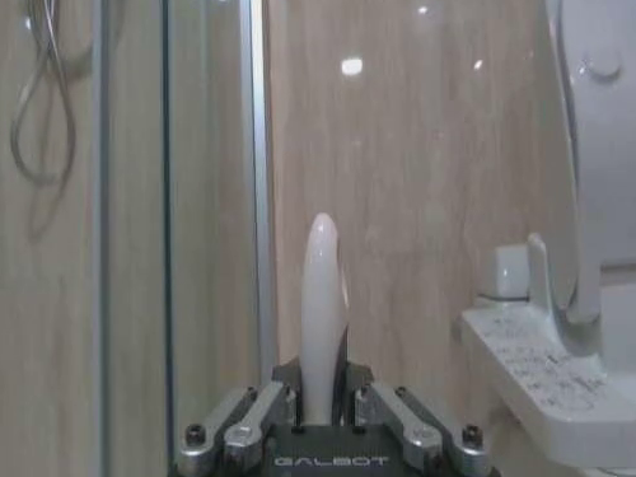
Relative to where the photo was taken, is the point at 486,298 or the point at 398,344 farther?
the point at 398,344

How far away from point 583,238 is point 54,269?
0.953 m

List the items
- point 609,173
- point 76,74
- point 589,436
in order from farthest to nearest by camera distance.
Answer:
point 76,74 > point 609,173 > point 589,436

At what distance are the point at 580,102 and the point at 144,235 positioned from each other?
47.0cm

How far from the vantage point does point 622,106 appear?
40.9 centimetres

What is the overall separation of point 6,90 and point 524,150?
1.108m

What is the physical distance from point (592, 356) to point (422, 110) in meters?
0.464

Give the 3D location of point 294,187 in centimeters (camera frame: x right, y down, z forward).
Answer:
(-4.8, -7.6, 82.3)

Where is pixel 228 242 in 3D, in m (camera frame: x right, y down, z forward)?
(-0.155, 0.005, 0.704)

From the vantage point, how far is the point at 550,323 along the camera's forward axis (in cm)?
48.2

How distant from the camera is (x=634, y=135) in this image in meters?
0.405

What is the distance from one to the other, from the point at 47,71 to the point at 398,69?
0.770 metres

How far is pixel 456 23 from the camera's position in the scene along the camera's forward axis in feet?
2.619

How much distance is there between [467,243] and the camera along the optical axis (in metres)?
0.771

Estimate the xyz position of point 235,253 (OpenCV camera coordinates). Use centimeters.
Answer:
(-14.9, 2.1, 73.8)

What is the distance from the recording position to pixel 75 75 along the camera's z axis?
0.887 m

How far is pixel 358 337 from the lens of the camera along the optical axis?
0.786 meters

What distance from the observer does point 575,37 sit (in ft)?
1.441

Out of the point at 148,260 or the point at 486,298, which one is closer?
the point at 148,260

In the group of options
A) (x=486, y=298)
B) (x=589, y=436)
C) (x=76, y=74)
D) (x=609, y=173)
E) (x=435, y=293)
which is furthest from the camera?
(x=76, y=74)

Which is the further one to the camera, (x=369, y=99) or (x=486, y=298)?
(x=369, y=99)

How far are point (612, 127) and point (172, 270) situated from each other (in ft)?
1.578

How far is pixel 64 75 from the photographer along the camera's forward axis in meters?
0.892
